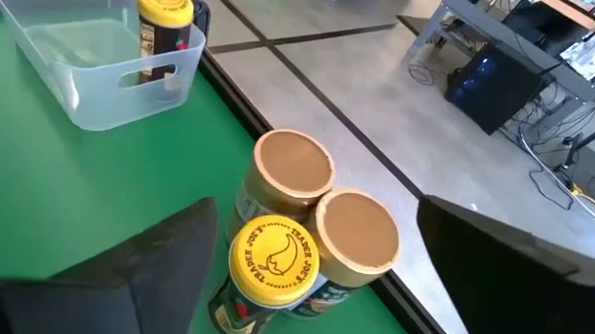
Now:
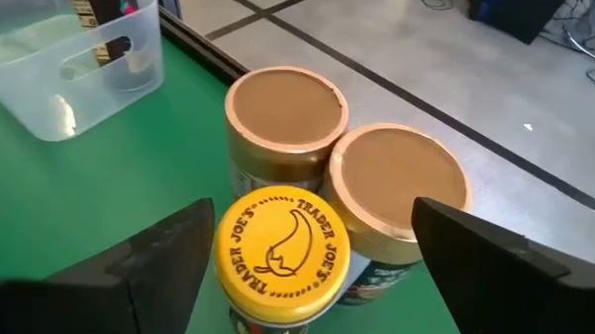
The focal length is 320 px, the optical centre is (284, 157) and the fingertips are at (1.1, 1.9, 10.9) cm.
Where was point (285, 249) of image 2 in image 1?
[279, 258]
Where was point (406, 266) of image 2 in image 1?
[349, 289]
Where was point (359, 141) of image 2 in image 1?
[338, 198]
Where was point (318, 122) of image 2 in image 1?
[313, 179]
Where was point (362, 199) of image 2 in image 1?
[333, 238]
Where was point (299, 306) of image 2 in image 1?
[282, 295]
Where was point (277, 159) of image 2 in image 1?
[283, 197]
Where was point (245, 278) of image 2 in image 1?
[252, 270]
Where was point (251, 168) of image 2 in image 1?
[260, 198]
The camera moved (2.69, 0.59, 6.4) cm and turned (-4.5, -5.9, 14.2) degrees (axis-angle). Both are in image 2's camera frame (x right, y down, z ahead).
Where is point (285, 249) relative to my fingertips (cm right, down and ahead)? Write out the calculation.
Match in image 1: (279, 258)
Lens distortion: small
With the camera's turn undone = (279, 258) rotated by (4.5, 5.9, -14.2) degrees = (333, 226)
Disparity in x = 333 - 285 = 48 px
Pixels from centre = 333 - 284 = 49 px
Depth = (focal length * move right - pixels from centre * move ahead) / disparity = (320 * 2.69 - 49 * 6.4) / 48 = (860.8 - 313.6) / 48 = 547.2 / 48 = 11.4 cm
Right of the camera = (x - centre x) * depth / focal length = (285 - 284) * 11.4 / 320 = 0.0 cm
Down from the camera = (y - centre y) * depth / focal length = (249 - 157) * 11.4 / 320 = 3.3 cm
From the fingertips = (right, down, depth) - fingertips = (0.0, 3.3, 11.4) - (1.1, 1.9, 10.9) = (-1.1, 1.4, 0.5) cm
If I closed now, would that point be between the fingertips? maybe
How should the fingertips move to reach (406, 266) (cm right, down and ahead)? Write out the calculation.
Match in image 1: (349, 289)
Lens distortion: small
With the camera's turn undone = (349, 289) rotated by (4.5, 5.9, -14.2) degrees = (409, 240)
Disparity in y = 240 - 266 = -26 px
Pixels from centre = 240 - 157 = 83 px
Depth = (focal length * move down - pixels from centre * move ahead) / disparity = (320 * 0.59 - 83 * 6.4) / (-26) = (188.8 - 531.2) / (-26) = -342.4 / (-26) = 13.2 cm
Right of the camera = (x - centre x) * depth / focal length = (406 - 284) * 13.2 / 320 = 5.0 cm
Down from the camera = (y - centre y) * depth / focal length = (266 - 157) * 13.2 / 320 = 4.5 cm
From the fingertips = (right, down, depth) - fingertips = (5.0, 4.5, 13.2) - (1.1, 1.9, 10.9) = (3.9, 2.6, 2.3) cm
If I closed now, would that point be between the fingertips? no
